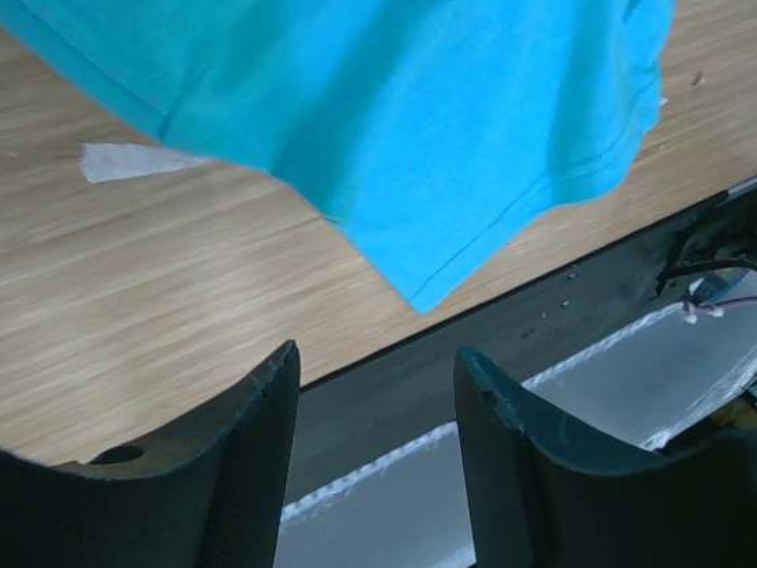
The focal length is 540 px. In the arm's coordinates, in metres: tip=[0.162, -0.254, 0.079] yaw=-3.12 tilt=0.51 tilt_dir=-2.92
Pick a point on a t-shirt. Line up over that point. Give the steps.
T-shirt: at (440, 100)
Where the gripper would land: (286, 217)
Gap right in the picture ≈ 0.061 m
Gap up in the picture ≈ 0.033 m
Picture right, in the arm's axes = (cos(yaw), sin(yaw)) = (cos(-3.12), sin(-3.12)) = (-1.000, -0.022)
Picture up, in the arm's axes = (-sin(yaw), cos(yaw)) = (0.022, -1.000)
Move = gap right × picture right + gap up × picture up = 0.061 × (-1.000, -0.022) + 0.033 × (0.022, -1.000) = (-0.060, -0.034) m
Goal = tip + move = (0.162, -0.254) + (-0.060, -0.034) = (0.102, -0.288) m
Distance to move = √((-0.060)² + (-0.034)²) = 0.069 m
Lined up before the move (within 0.02 m)? 0.069 ≥ 0.02, so no
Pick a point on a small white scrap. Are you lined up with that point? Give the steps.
Small white scrap: at (105, 162)
Where the gripper would land: (286, 217)
Gap right in the picture ≈ -0.049 m
Gap up in the picture ≈ 0.038 m
Picture right, in the arm's axes = (cos(yaw), sin(yaw)) = (cos(-3.12), sin(-3.12)) = (-1.000, -0.022)
Picture up, in the arm's axes = (-sin(yaw), cos(yaw)) = (0.022, -1.000)
Move = gap right × picture right + gap up × picture up = -0.049 × (-1.000, -0.022) + 0.038 × (0.022, -1.000) = (0.050, -0.037) m
Goal = tip + move = (0.162, -0.254) + (0.050, -0.037) = (0.212, -0.291) m
Distance to move = √(0.050² + (-0.037)²) = 0.062 m
Lined up (within 0.02 m)? 0.062 ≥ 0.02, so no
